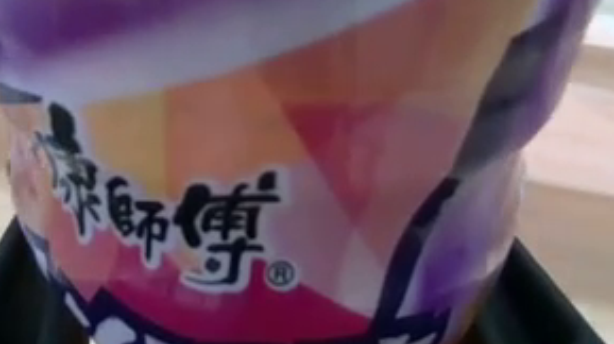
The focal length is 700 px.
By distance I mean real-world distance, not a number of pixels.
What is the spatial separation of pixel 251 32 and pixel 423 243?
2.9 cm

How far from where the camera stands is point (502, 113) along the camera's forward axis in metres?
0.068

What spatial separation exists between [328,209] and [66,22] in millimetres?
29

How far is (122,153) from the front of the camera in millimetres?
61

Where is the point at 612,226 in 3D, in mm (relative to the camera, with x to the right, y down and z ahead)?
(213, 39, 535)

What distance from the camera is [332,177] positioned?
0.064 metres

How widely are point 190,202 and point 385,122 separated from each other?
0.019m

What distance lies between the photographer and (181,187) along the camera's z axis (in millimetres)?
62

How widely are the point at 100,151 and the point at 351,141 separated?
2.3cm

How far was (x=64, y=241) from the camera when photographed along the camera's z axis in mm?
70

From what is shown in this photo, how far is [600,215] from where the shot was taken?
545 millimetres

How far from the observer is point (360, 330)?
75 mm

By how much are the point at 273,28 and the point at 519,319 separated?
0.056 meters

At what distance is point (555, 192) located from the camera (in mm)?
563

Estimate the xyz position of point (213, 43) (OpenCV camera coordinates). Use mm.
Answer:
(-8, -10, 55)

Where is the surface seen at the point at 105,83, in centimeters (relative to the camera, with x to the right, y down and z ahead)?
(-1.8, -0.8, 5.8)

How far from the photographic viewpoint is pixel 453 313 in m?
0.080

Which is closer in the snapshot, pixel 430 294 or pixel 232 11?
pixel 232 11
